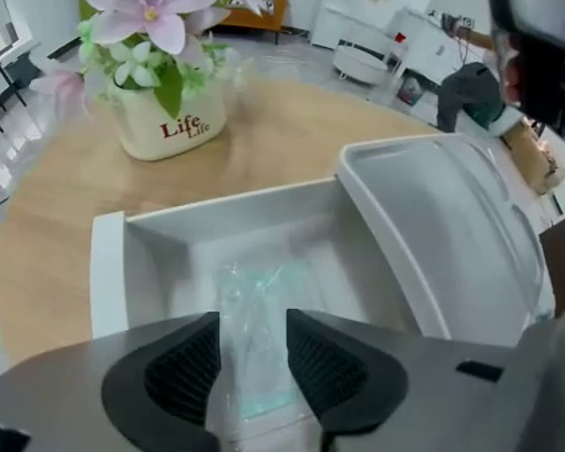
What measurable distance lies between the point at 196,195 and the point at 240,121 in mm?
129

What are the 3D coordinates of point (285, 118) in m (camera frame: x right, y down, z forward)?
(0.008, -0.152, 0.265)

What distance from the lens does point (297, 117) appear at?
273mm

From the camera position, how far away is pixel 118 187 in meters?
0.162

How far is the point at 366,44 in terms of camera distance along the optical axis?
6.434 ft

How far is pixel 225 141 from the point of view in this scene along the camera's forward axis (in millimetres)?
220

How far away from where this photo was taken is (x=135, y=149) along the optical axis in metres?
0.167

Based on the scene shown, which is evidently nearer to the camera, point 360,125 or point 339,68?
point 360,125

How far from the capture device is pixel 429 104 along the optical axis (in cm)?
179.7

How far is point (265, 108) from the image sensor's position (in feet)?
0.873

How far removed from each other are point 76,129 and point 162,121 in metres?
0.177

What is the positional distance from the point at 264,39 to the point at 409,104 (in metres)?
1.572

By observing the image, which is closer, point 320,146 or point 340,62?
point 320,146

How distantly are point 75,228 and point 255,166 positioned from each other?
19.6cm

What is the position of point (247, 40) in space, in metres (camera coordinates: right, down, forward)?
(-0.289, -1.822, 1.518)

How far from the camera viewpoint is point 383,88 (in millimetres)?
1605

